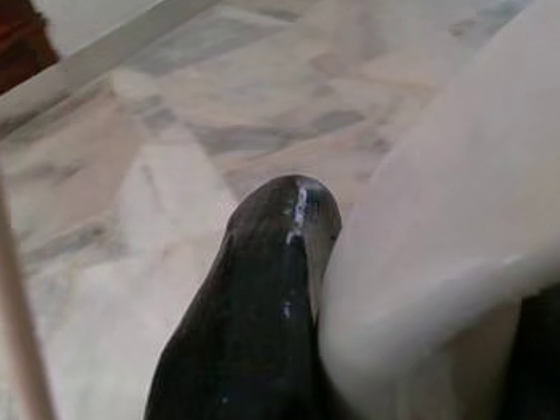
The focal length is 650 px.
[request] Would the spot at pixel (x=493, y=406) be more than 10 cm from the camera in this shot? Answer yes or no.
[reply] no
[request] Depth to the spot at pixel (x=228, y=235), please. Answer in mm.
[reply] 92 mm
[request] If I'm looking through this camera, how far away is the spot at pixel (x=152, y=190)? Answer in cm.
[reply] 117 cm
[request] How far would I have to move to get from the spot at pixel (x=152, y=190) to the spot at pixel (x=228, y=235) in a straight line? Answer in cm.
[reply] 110 cm
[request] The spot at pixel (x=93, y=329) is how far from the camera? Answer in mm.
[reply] 977 mm
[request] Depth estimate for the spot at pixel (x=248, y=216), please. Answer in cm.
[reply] 9 cm
